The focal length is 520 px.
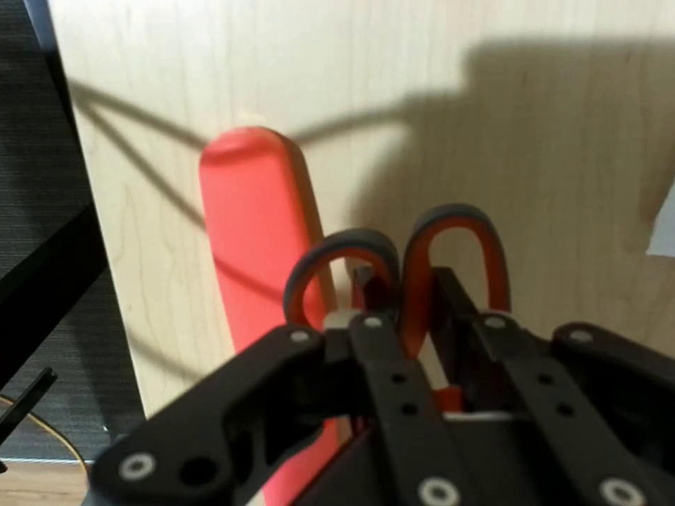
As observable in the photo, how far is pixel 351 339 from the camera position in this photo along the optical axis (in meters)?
0.12

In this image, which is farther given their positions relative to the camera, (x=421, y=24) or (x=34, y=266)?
(x=34, y=266)

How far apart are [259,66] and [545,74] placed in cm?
10.0

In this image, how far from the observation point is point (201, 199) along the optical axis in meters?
0.21

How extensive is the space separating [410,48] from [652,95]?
8.6 cm

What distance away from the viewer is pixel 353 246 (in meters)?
0.16

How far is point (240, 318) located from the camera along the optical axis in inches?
8.37

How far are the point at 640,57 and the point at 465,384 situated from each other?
0.13m

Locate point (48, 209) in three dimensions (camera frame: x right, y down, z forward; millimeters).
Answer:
(-626, -94, 1093)

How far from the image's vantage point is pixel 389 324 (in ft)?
0.42

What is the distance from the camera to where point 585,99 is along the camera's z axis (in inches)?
7.36

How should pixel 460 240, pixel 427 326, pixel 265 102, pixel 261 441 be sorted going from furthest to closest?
pixel 460 240
pixel 265 102
pixel 427 326
pixel 261 441

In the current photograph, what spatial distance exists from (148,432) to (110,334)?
49.93 inches

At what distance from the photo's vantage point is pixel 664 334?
0.23 m

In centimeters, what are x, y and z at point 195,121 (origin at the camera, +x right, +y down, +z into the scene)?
(-5.4, -5.0, 19.4)

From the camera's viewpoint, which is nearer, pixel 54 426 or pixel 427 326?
pixel 427 326

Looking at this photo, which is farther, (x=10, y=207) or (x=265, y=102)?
(x=10, y=207)

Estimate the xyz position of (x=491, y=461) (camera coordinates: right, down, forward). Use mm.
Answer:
(26, 35, 87)

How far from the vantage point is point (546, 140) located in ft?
0.64

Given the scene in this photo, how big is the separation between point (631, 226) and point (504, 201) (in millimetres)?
51

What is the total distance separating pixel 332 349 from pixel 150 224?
0.408 feet

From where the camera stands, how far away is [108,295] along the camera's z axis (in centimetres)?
118.4

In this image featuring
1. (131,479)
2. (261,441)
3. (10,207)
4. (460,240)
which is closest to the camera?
(131,479)
